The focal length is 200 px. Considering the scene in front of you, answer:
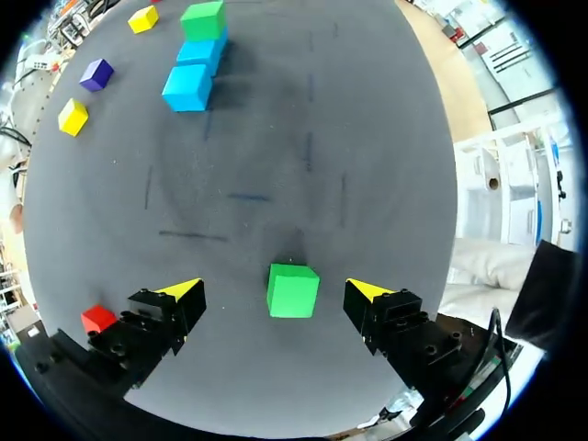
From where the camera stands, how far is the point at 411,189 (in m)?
0.158

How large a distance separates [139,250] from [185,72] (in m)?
0.150

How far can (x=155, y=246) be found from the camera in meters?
0.133

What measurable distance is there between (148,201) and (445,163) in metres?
0.310

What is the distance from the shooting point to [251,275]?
0.142 m

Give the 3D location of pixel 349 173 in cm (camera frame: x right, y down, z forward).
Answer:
(5.5, -3.4, 15.0)

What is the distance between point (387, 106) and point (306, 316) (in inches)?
8.04

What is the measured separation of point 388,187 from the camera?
155 millimetres

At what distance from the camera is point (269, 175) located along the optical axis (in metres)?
0.143

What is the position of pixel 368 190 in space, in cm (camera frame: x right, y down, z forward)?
(7.4, -2.0, 15.2)

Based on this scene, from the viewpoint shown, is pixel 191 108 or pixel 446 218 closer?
pixel 191 108

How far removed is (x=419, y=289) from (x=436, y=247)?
0.051 metres

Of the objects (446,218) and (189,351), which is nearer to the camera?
(189,351)

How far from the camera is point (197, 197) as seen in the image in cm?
13.7

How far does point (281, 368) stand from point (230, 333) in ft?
0.220

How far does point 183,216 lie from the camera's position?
0.136 metres

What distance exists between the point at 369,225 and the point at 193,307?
0.144 meters

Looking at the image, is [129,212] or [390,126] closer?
[129,212]

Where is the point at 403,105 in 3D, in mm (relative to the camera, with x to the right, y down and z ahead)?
(134, -120, 157)

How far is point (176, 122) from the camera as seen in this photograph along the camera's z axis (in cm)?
13.3

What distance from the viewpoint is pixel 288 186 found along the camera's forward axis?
0.475 ft
